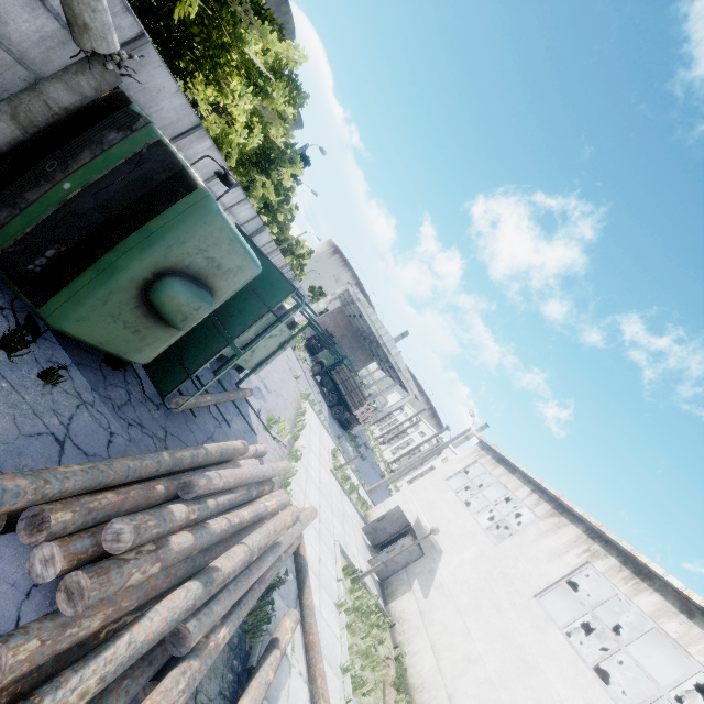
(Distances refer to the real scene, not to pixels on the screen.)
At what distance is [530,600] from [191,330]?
12.7m

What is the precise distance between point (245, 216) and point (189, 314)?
40.8ft

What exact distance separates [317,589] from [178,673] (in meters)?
6.37

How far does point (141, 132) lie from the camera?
16.2 ft

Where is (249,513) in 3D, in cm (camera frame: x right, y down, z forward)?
(-178, 279, 609)

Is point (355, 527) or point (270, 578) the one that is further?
point (355, 527)

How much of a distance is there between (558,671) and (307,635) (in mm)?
6995

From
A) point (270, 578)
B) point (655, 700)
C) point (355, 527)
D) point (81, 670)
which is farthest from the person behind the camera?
point (355, 527)

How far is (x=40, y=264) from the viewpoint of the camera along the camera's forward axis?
16.7ft

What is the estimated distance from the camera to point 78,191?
15.7 ft

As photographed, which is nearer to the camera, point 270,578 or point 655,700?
point 270,578

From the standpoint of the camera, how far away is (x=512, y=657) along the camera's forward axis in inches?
392

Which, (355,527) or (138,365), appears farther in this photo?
(355,527)

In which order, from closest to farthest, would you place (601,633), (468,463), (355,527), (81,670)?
(81,670) < (355,527) < (468,463) < (601,633)

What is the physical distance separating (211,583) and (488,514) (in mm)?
20330

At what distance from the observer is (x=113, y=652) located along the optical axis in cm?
312

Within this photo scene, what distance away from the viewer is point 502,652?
1017cm

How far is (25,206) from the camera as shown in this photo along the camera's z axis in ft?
15.6

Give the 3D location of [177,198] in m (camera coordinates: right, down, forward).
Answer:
(-2.89, -2.54, 5.83)

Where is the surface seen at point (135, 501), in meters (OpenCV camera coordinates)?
(-2.57, 1.77, 4.18)

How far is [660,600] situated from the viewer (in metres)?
9.28

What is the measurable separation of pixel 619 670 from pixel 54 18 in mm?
34796

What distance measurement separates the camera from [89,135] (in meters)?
4.96
